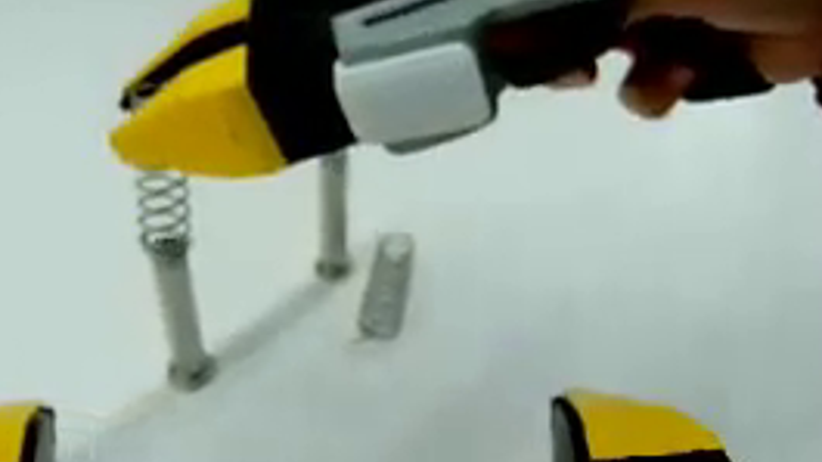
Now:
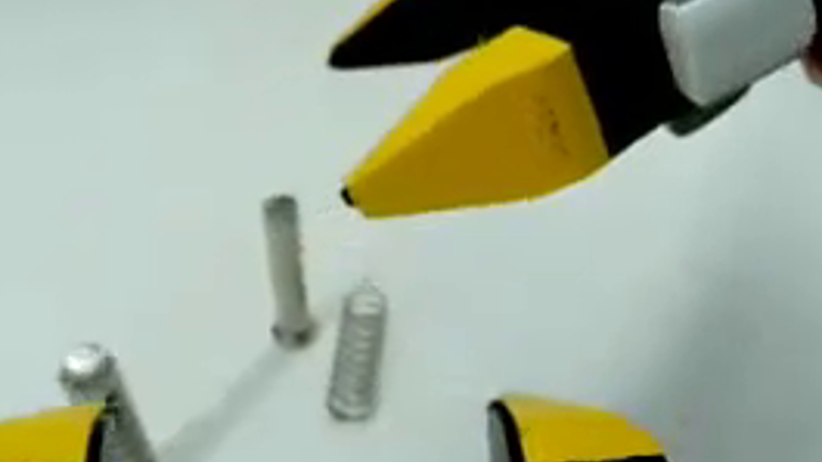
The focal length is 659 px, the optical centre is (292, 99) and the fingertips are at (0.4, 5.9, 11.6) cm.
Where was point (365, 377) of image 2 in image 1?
[392, 309]
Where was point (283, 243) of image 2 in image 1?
[332, 188]
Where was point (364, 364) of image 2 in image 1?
[392, 297]
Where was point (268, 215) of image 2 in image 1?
[322, 164]
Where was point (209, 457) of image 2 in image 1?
[252, 366]
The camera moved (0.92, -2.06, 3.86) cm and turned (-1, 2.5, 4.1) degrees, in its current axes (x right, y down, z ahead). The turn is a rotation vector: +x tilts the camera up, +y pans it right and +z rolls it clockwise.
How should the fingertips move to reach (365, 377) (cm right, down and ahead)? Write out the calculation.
Same point in image 1: (392, 309)
Lens distortion: too large to triangulate
Depth ≈ 19.9 cm
Right of the camera ≈ 2.3 cm
Down from the camera ≈ 9.0 cm
Offset = (right, down, depth) - fingertips = (2.3, 9.0, 19.9) - (0.4, 5.9, 11.6) = (1.9, 3.1, 8.3) cm
Is that point where the fingertips would close? no
